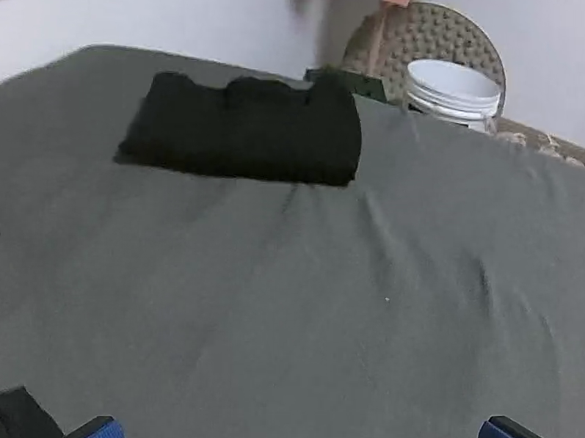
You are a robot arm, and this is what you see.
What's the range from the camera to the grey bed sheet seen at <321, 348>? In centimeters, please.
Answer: In this image, the depth of the grey bed sheet seen at <321, 348> is roughly 33.7 centimeters.
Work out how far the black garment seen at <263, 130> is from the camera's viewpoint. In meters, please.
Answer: The black garment seen at <263, 130> appears at a camera distance of 0.464 meters.
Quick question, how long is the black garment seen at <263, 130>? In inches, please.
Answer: Judging from the image, the black garment seen at <263, 130> is about 8.0 inches long.
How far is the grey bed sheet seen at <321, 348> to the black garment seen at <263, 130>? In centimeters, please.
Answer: The grey bed sheet seen at <321, 348> and the black garment seen at <263, 130> sit about 22.2 centimeters from each other.
